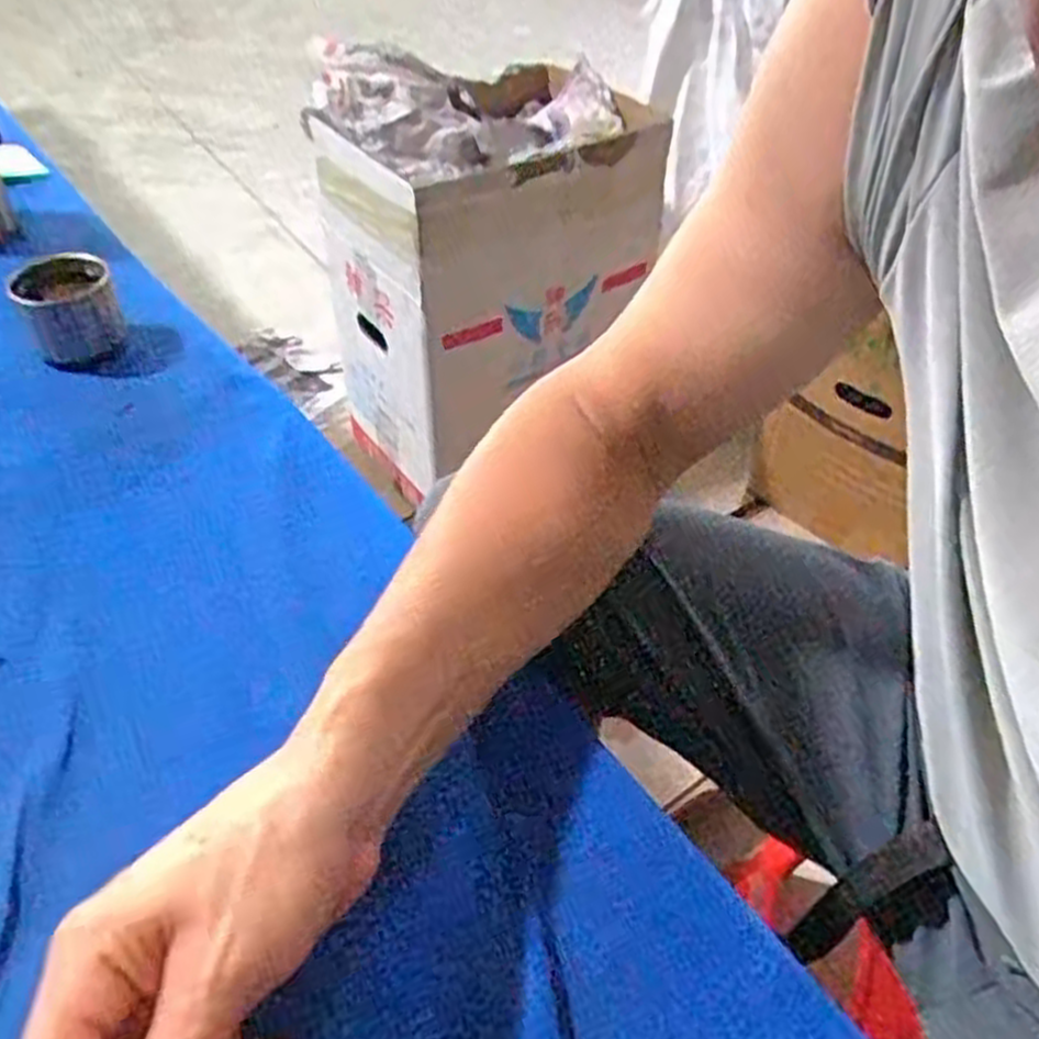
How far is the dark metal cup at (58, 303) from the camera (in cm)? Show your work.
Endpoints: (49, 255), (86, 366)
Physical span ≈ 7.8 cm
Span in pixels = sqrt((86 - 49)^2 + (366 - 255)^2) = 117 px
Focal length ≈ 890 px
Distance = focal length * physical span / span in pixels = 890 * 7.8 / 117 = 59.3 cm
